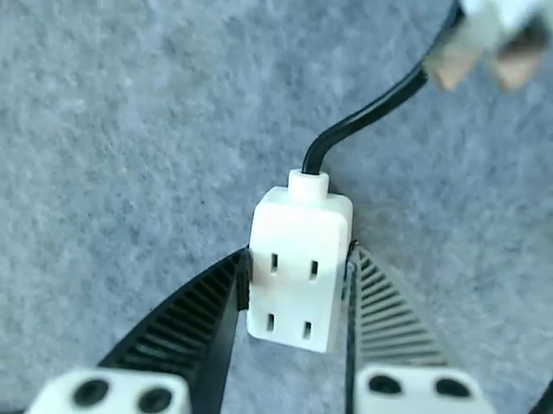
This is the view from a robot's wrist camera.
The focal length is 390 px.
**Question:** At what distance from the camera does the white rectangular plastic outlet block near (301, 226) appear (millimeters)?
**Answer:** About 118mm from the camera.

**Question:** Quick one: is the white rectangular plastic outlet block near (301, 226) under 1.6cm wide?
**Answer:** no

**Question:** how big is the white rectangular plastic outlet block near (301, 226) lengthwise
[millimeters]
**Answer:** Around 57mm, longest side.

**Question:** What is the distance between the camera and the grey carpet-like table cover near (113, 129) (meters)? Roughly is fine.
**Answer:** It's roughly 0.14m from the lens.

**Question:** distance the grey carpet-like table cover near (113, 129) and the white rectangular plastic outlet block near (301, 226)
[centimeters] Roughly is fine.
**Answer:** About 8cm apart.

